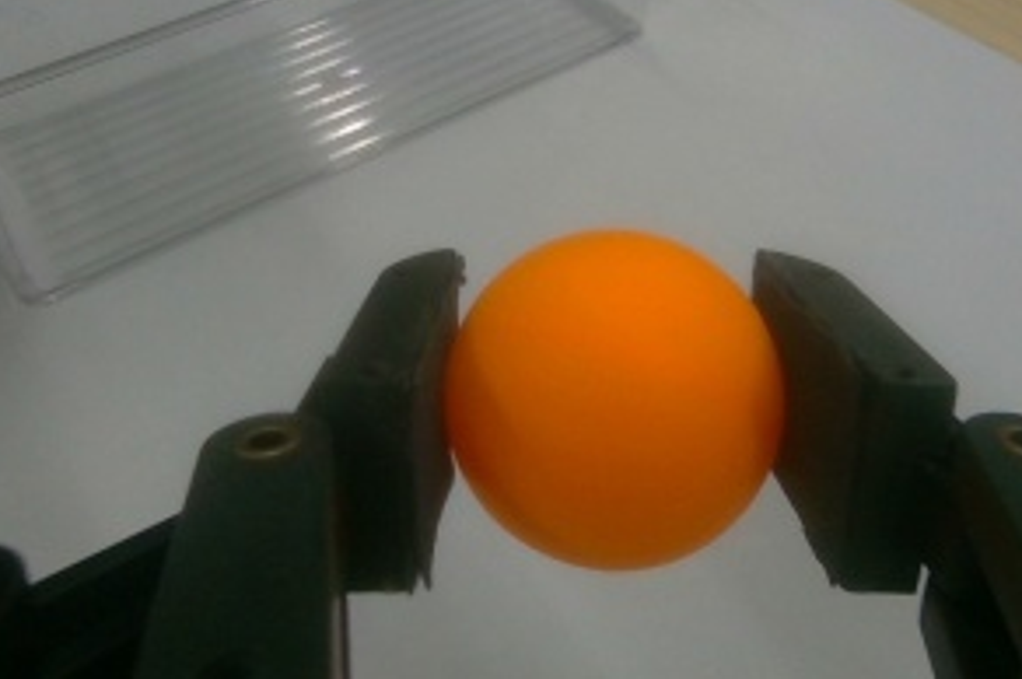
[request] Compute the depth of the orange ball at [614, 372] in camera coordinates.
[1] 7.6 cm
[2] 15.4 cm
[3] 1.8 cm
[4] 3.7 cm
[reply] [1] 7.6 cm
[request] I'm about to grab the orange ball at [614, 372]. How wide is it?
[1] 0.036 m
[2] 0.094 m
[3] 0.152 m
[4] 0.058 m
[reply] [1] 0.036 m
